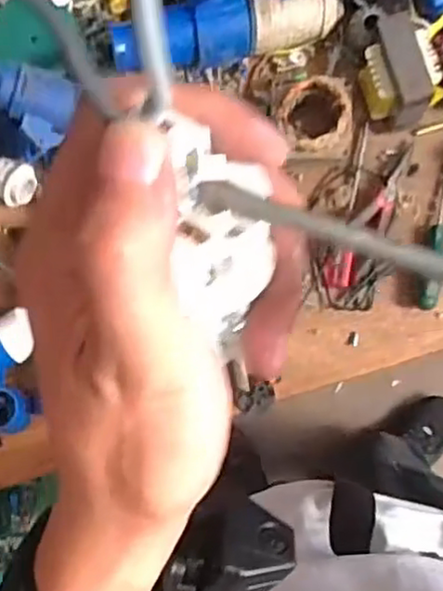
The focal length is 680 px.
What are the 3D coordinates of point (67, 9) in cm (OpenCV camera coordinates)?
(-16.5, -29.5, 74.8)

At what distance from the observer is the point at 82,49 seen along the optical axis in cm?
76.3

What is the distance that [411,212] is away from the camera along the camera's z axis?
757mm

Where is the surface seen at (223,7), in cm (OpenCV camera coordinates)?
(-0.1, -26.8, 69.1)

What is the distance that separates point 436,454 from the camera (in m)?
1.354

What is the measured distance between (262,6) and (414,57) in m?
0.154

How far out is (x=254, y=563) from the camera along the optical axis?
0.225 metres

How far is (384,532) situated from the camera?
0.476 metres

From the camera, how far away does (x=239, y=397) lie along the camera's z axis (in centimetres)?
72.5

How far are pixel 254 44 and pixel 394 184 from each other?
0.666 feet

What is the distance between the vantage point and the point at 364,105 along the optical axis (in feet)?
2.488

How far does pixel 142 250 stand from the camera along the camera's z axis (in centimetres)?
13.8

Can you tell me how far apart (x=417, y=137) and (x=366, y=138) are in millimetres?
59

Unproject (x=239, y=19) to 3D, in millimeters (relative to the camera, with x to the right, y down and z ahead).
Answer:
(14, -262, 701)

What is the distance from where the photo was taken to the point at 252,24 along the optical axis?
0.709 metres

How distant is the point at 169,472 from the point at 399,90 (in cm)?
61.6

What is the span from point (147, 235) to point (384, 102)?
2.046 feet
